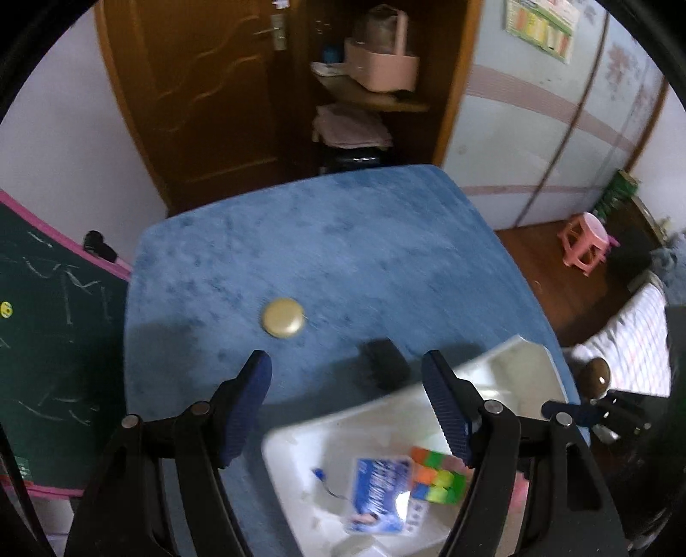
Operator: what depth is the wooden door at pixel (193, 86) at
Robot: Approx. 74 centimeters.
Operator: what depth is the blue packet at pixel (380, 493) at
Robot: Approx. 18 centimeters.
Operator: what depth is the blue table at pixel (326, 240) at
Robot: Approx. 39 centimeters.
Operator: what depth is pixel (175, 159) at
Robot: Approx. 101 centimeters.
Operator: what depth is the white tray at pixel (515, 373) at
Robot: Approx. 27 centimeters.
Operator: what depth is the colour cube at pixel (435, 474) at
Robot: Approx. 19 centimeters.
